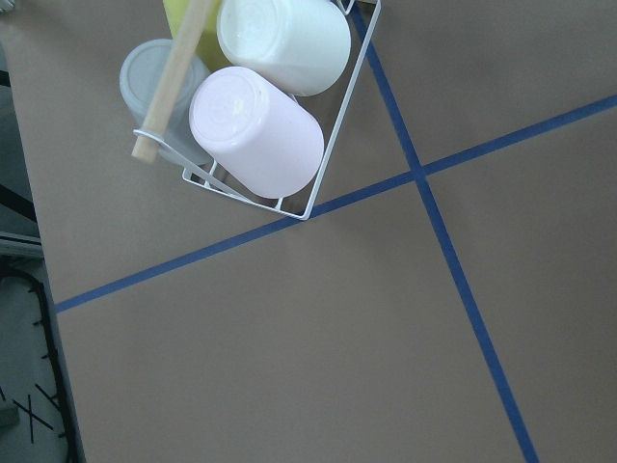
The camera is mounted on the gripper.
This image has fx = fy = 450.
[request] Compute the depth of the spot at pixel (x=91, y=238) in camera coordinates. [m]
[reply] 0.476 metres
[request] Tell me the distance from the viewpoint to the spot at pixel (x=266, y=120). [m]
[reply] 0.277 metres
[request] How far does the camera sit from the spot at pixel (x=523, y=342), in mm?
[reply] 370 millimetres
